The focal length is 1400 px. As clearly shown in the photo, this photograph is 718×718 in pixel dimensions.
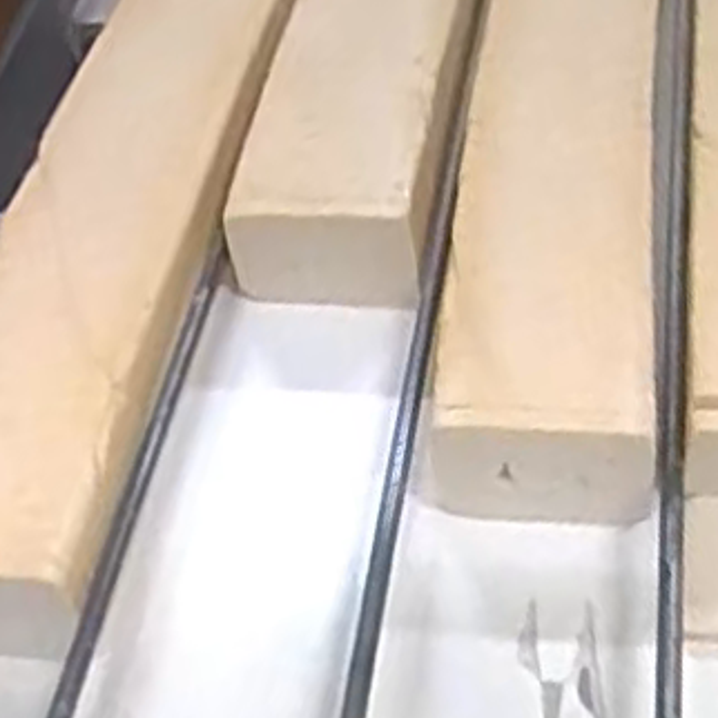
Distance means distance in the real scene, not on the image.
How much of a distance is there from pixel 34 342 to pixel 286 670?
6.00 inches

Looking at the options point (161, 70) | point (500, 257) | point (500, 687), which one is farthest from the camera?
point (161, 70)

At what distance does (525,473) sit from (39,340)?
18.5cm

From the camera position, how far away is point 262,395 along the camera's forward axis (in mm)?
563

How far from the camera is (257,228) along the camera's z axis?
55.6 cm

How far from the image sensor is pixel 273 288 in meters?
0.585

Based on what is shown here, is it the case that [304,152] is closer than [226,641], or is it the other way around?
[226,641]

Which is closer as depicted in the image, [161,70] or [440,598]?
[440,598]

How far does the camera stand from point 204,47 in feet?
2.004

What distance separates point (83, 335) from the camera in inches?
20.31

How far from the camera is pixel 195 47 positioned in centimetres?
61.2

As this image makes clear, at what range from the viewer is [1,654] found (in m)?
0.499

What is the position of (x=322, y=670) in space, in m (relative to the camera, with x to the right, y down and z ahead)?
(-0.012, 0.105, 0.475)

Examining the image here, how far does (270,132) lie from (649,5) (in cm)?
16.7

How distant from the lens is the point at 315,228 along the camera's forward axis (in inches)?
21.65

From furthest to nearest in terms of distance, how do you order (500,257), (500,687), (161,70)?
(161,70) > (500,257) > (500,687)

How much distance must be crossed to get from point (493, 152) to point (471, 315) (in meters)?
0.086

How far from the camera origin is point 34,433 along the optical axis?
1.585ft

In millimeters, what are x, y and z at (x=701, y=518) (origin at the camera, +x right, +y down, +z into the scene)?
(117, 55, 478)

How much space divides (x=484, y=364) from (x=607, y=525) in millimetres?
73

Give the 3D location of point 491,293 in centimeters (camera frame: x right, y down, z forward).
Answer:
(4.8, -2.4, 50.5)

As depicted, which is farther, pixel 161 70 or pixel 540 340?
pixel 161 70

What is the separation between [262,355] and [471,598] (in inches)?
5.85
